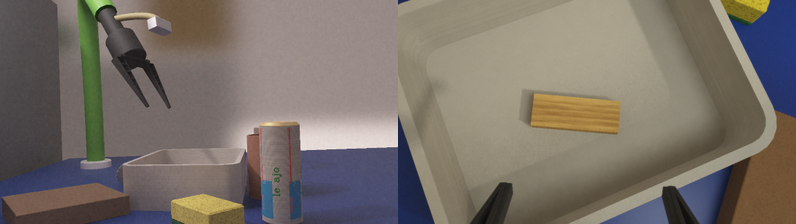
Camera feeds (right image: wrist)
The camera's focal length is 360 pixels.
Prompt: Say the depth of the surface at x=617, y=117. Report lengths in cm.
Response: Approx. 30 centimetres.

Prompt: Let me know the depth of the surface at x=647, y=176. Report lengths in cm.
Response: Approx. 31 centimetres.

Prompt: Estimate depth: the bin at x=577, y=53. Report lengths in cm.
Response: Approx. 32 centimetres.

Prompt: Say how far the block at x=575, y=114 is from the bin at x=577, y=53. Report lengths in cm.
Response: Approx. 6 centimetres.

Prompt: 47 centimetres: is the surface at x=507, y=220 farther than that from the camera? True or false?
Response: False.

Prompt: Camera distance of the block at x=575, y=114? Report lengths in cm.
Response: Approx. 30 centimetres.

